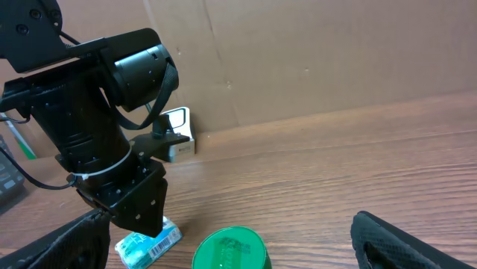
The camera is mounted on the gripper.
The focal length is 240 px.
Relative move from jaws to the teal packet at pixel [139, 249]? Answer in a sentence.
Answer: My fingers reach the teal packet at pixel [139, 249] once I move 5 in to the left, 8 in down and 6 in forward.
